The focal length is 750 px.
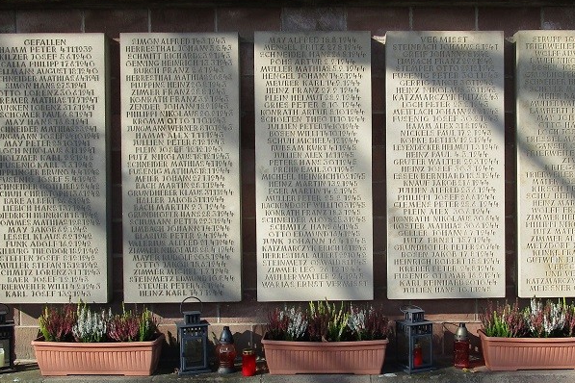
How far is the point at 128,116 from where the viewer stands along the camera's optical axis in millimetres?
4985

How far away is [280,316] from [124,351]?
101 centimetres

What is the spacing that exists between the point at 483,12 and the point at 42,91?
3013 millimetres

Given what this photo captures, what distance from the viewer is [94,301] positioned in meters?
5.02

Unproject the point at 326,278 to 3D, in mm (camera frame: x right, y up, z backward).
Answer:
(258, -578, -4969)

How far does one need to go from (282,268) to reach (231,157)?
814mm

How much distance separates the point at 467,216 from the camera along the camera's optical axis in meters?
4.92

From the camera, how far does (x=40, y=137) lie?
5.01 meters

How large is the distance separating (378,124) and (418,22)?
752mm

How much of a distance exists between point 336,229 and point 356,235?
140 millimetres

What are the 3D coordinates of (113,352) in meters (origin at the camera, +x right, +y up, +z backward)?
(-1.09, -1.01, -4.78)

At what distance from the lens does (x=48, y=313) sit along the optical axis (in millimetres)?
5059

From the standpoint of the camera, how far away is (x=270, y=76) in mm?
4947

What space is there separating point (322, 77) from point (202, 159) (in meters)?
0.96

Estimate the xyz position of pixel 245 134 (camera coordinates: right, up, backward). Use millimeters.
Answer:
(-286, 390, -5079)

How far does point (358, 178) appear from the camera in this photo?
4.93 metres

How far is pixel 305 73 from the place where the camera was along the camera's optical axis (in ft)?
16.2

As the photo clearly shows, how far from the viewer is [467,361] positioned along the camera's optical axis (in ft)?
15.7
